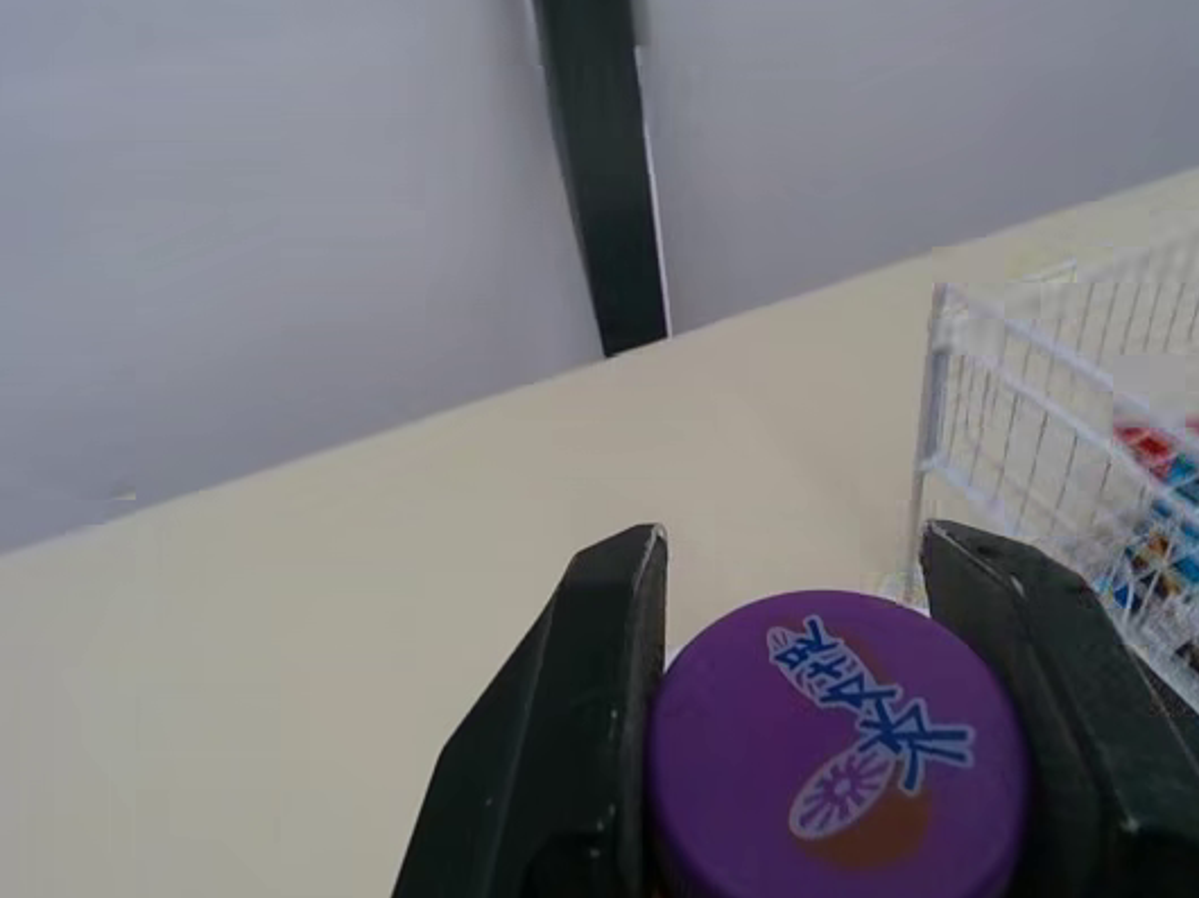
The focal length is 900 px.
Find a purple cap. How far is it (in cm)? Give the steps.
Location: (838, 752)
Edge pixels: (650, 798), (1025, 798)
Apparent size = 1025 - 650 = 375 px
True size: about 2.7 cm
Distance from the camera = focal length * true size / apparent size = 900 * 2.7 / 375 = 6.5 cm
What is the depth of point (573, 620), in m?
0.074
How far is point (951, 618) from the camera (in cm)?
8.9
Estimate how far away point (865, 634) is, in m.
0.077
